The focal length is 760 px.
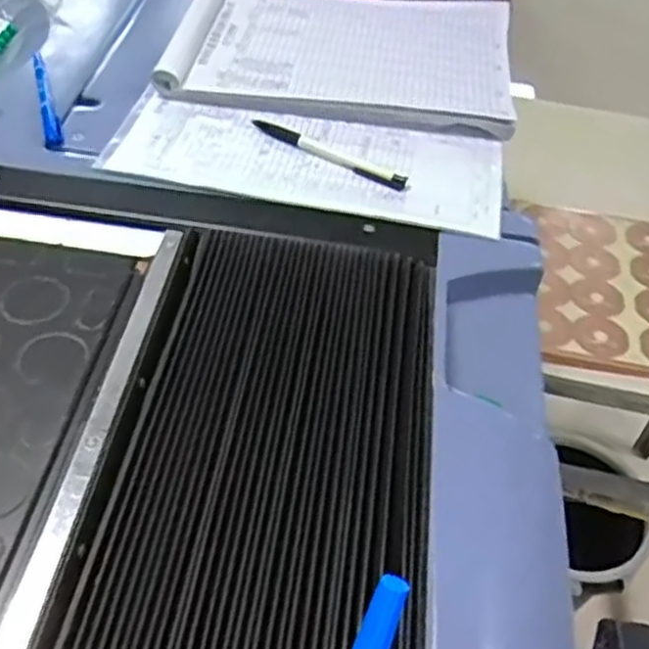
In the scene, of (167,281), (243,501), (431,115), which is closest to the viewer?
(243,501)

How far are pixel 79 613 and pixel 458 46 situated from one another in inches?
23.28

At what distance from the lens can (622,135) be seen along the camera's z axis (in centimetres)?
111.6

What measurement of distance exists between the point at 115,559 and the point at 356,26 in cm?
54.7

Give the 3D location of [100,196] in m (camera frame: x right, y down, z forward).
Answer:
(-0.163, -0.093, 0.554)

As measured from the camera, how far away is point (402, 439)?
428 millimetres

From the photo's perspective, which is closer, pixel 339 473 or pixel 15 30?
pixel 339 473

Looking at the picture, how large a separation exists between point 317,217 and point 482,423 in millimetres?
193

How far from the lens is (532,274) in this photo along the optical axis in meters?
0.542

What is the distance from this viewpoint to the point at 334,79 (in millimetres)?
672

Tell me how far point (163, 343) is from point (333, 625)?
0.659ft

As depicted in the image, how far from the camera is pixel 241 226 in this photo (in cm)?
54.5

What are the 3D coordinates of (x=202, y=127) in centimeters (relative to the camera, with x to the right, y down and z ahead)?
(-9.9, -15.8, 61.8)

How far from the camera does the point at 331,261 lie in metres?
0.523

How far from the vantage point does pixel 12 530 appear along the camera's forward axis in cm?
37.4

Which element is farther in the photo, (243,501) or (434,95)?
(434,95)

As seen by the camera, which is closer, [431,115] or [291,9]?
[431,115]

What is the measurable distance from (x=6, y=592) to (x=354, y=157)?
15.43 inches

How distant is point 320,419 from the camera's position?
430mm

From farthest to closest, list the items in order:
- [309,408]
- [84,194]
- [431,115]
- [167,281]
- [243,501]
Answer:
[431,115]
[84,194]
[167,281]
[309,408]
[243,501]

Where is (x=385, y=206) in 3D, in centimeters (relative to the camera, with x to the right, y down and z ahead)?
(4.4, -8.6, 56.2)

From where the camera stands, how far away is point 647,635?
12.04 inches

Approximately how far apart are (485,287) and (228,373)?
0.639 feet
